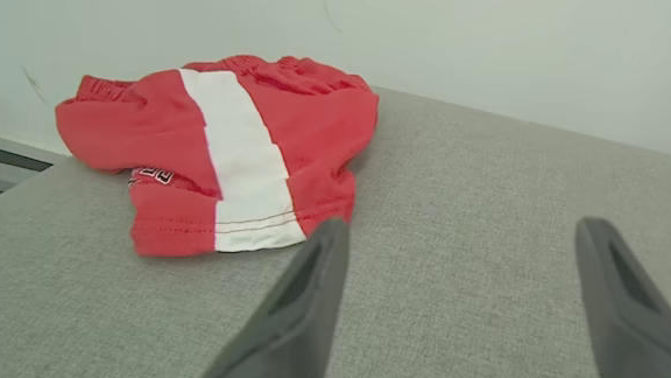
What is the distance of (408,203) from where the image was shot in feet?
1.136

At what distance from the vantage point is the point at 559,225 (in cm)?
32.7

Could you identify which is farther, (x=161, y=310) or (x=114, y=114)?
(x=114, y=114)

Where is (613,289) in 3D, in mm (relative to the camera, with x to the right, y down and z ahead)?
(43, 16, 81)

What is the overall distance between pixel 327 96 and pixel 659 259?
0.257 m

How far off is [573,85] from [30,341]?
0.567 m

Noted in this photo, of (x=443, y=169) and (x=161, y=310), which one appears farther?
(x=443, y=169)

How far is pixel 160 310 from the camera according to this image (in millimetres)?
279

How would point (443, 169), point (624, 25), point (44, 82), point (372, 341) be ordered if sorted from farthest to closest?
point (44, 82), point (624, 25), point (443, 169), point (372, 341)

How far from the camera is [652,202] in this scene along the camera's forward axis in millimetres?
356

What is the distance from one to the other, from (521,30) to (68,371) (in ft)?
1.799

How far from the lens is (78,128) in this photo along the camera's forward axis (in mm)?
434

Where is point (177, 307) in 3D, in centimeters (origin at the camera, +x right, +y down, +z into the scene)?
(-7.2, 5.6, 28.1)

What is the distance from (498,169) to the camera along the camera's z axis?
389mm

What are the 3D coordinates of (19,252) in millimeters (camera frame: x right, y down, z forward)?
(-160, 33, 324)

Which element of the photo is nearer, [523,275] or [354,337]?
[354,337]

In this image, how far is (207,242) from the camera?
11.81 inches

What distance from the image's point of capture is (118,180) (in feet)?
1.262

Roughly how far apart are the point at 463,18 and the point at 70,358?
0.532m

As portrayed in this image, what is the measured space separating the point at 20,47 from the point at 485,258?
829 mm

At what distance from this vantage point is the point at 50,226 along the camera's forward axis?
1.123 ft

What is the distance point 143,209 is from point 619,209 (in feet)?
0.925

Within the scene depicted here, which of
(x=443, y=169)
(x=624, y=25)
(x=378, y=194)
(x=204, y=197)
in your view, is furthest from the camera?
(x=624, y=25)
